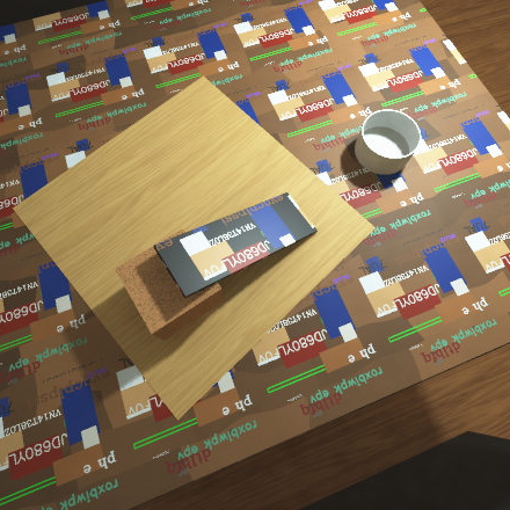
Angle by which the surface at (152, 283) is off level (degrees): 0 degrees
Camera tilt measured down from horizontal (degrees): 72 degrees
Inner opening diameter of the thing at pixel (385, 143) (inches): 3.2 inches
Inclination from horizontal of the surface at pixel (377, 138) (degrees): 0 degrees
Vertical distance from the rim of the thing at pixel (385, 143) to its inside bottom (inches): 1.5 inches
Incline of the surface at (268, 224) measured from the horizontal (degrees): 22 degrees
